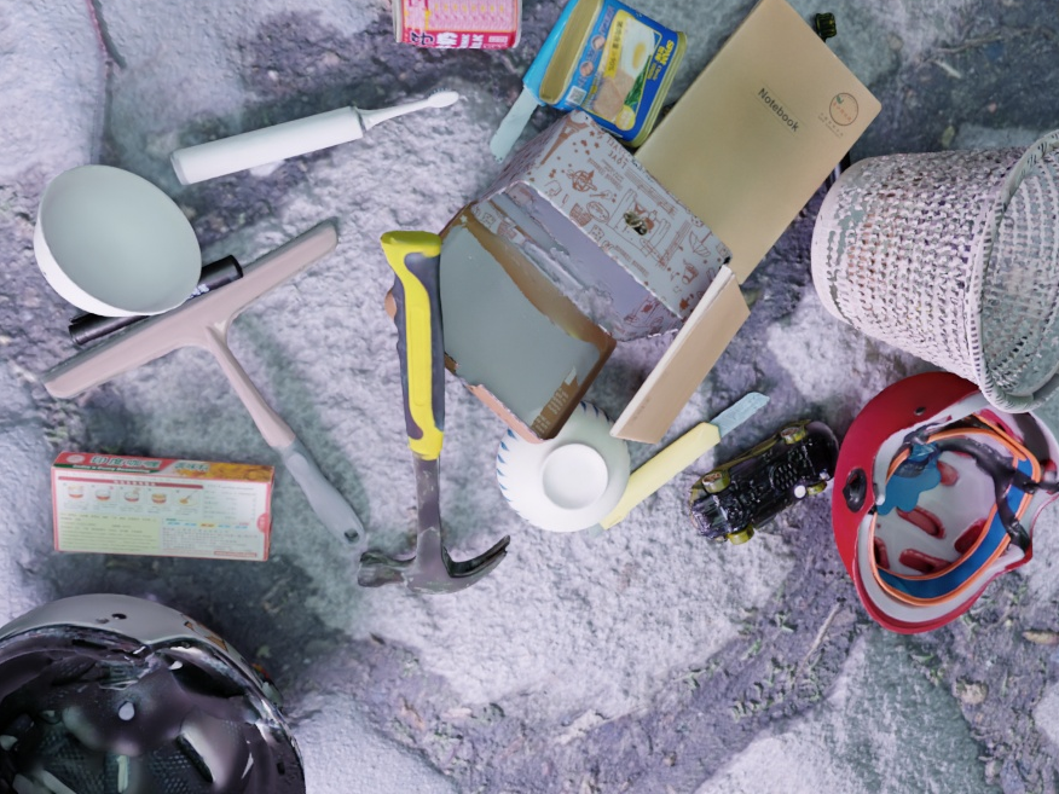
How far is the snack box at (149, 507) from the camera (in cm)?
86.8
